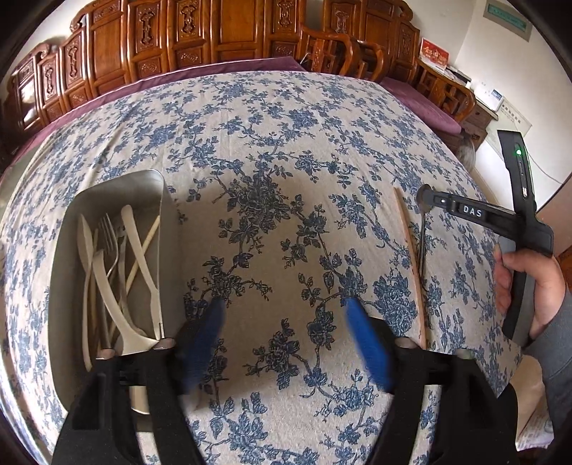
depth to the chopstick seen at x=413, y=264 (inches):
8
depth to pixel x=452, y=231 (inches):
10
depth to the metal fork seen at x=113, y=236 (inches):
7
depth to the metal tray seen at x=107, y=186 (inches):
6
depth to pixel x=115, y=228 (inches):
7
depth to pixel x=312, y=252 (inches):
8
